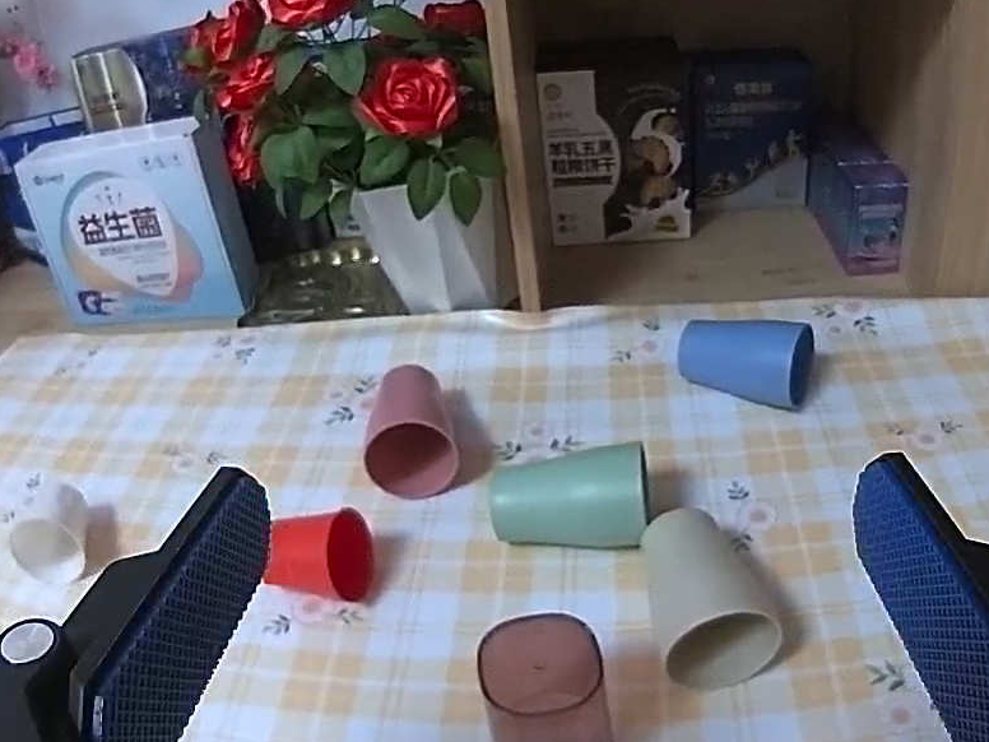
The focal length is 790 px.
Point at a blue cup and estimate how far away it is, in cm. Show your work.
Location: (747, 362)
Edges: (740, 398), (749, 320)
Apparent size = √((749 - 740)² + (398 - 320)²) = 79 px
True size ≈ 6.4 cm
Distance from the camera = focal length · true size / apparent size = 790 · 6.4 / 79 = 64.0 cm
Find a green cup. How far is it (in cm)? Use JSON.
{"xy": [571, 496], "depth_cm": 50.1}
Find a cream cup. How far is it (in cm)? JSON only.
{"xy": [711, 602], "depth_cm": 40.0}
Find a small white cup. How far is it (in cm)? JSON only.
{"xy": [52, 532], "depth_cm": 49.6}
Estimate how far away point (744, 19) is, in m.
0.962
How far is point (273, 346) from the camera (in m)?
0.785
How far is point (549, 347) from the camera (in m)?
0.738
